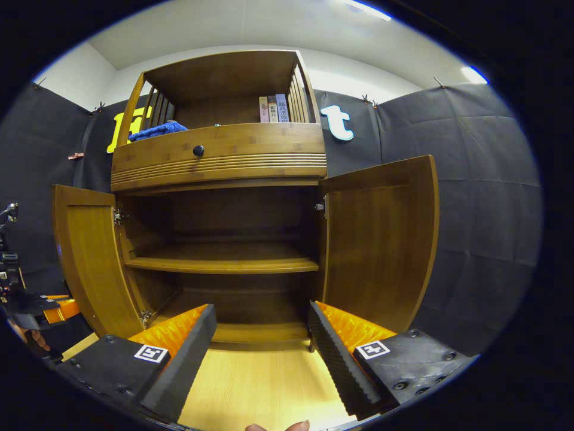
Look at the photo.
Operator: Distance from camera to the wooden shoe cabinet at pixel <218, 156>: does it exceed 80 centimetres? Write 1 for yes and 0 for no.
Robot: 0
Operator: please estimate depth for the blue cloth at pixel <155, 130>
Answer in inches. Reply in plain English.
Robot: Along the camera's viewing axis, the blue cloth at pixel <155, 130> is 15.8 inches out.
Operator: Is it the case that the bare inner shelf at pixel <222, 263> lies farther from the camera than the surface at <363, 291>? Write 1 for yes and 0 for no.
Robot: 1
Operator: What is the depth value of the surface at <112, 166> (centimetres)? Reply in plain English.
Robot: From where the picture was taken, the surface at <112, 166> is about 34.0 centimetres away.
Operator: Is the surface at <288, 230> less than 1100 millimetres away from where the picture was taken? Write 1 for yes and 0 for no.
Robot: 1
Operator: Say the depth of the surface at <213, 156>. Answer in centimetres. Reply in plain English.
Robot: The z-distance from the camera to the surface at <213, 156> is 39.4 centimetres.
